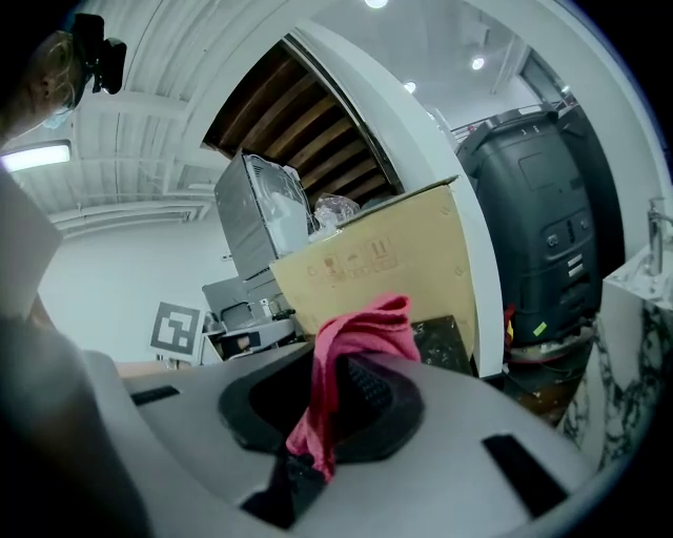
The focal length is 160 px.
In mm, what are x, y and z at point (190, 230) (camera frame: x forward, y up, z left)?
(2037, 587, 2180)

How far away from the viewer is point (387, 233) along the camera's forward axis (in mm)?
293

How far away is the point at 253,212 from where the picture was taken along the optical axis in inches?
34.91

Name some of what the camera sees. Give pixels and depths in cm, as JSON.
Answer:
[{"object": "cloth", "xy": [327, 368], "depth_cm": 9.2}]

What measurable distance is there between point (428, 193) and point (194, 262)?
2.80 meters

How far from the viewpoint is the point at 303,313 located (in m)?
0.49

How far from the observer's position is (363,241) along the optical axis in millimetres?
319

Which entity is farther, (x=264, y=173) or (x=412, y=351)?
(x=264, y=173)

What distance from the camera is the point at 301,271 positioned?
1.417 ft

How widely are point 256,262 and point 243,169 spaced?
2.024 ft

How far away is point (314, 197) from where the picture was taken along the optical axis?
84.84 inches

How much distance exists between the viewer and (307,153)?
1549 mm

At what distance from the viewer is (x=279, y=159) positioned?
1594mm

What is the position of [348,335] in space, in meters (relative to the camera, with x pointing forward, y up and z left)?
(0.096, -0.044, -0.013)

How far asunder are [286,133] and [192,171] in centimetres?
127.8

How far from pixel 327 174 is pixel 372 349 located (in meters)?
2.08

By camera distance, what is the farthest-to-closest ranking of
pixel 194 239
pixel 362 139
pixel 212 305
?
1. pixel 194 239
2. pixel 212 305
3. pixel 362 139

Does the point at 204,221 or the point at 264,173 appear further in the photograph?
the point at 204,221
